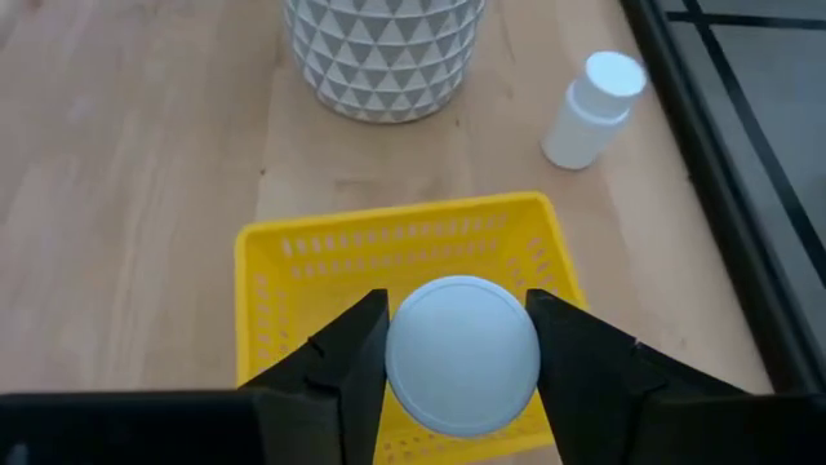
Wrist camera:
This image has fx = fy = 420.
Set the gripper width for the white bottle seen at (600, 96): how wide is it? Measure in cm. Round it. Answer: About 4cm.
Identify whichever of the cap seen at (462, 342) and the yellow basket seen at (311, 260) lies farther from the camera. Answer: The yellow basket.
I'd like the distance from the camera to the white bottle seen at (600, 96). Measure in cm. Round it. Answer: About 24cm.
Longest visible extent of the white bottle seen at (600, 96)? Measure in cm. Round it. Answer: About 8cm.
